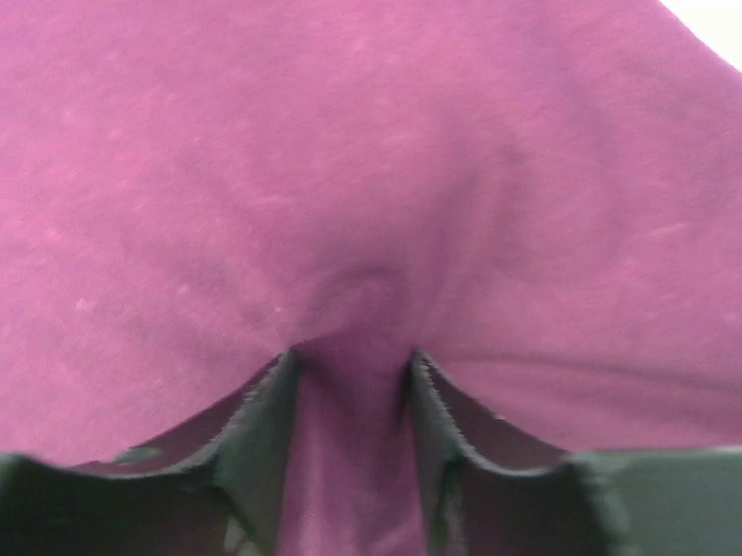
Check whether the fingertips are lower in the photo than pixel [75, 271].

Yes.

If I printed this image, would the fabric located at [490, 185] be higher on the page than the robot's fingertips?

Yes.

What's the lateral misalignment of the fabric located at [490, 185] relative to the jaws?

4.4 cm to the right, approximately.

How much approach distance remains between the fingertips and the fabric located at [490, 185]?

Approximately 3.8 cm.

